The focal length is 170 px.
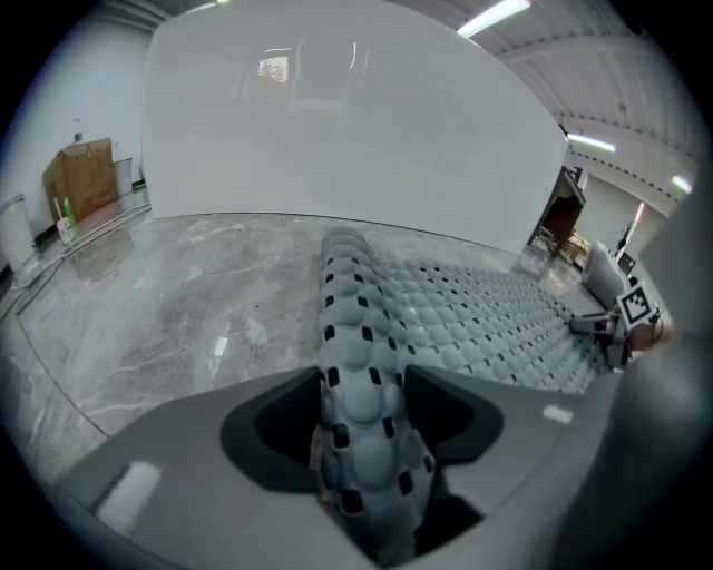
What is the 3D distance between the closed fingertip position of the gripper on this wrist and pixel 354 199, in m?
0.350

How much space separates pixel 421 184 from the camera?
1.162ft

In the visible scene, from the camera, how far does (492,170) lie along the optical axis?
33.7cm

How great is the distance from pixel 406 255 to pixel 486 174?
0.364 meters

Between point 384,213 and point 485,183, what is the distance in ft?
1.006

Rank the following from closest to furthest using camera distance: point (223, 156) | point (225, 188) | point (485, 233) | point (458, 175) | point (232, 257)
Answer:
point (232, 257), point (223, 156), point (225, 188), point (458, 175), point (485, 233)

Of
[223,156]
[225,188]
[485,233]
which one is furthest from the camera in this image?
[485,233]

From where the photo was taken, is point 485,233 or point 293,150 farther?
point 485,233

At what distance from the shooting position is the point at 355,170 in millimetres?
320

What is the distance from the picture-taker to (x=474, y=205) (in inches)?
15.77

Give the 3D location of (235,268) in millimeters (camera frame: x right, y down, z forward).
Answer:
(-159, -18, 186)

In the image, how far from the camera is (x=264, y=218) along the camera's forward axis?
1.047 feet

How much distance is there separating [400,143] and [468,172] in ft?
0.652

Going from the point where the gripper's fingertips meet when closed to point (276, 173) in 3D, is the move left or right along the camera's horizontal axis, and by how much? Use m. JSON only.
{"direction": "left", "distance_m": 0.183}

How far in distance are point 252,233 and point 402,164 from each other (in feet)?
1.117

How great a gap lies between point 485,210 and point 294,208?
53.4 cm

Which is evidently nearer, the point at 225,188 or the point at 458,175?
the point at 225,188

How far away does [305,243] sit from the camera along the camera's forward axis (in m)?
0.263

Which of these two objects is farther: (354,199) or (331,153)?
(354,199)

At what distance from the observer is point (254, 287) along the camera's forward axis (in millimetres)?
170

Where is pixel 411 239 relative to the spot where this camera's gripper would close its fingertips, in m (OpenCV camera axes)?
(0.108, -0.149, 0.250)

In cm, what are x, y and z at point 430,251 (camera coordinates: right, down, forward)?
(14.7, -6.6, 33.1)

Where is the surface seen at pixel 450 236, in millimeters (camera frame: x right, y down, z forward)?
(271, -138, 456)

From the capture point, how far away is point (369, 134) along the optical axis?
274 millimetres

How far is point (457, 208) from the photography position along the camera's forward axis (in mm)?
403

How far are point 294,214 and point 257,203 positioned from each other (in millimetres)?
90
